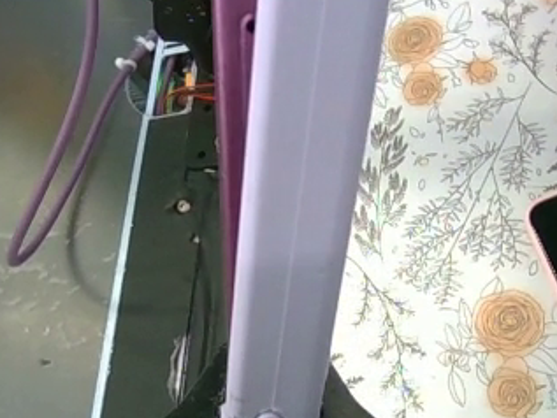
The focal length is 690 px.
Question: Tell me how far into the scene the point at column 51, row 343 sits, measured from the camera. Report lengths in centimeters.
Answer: approximately 50.3 cm

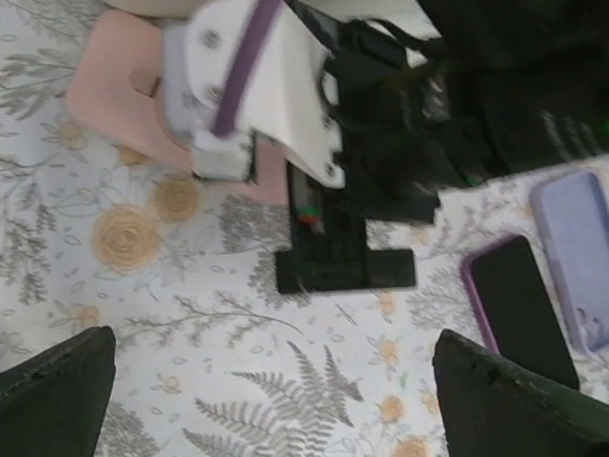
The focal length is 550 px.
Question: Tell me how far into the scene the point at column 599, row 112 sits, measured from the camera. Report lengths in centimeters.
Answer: approximately 18.0 cm

